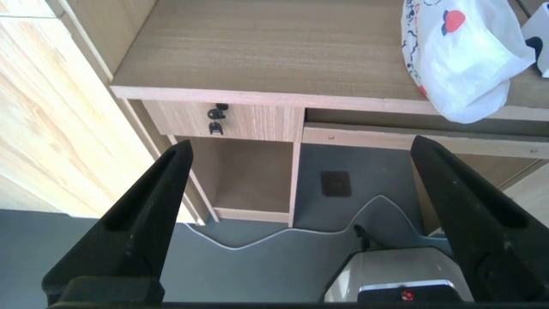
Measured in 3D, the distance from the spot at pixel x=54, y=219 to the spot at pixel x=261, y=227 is 30.8 in.
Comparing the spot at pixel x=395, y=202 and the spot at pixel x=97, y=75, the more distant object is the spot at pixel x=395, y=202.
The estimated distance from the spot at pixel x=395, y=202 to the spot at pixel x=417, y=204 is 3.2 in.
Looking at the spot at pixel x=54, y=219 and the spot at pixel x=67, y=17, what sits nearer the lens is the spot at pixel x=67, y=17.
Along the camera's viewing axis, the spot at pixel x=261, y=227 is 41.0 in out.
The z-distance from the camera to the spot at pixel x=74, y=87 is 18.3 in.
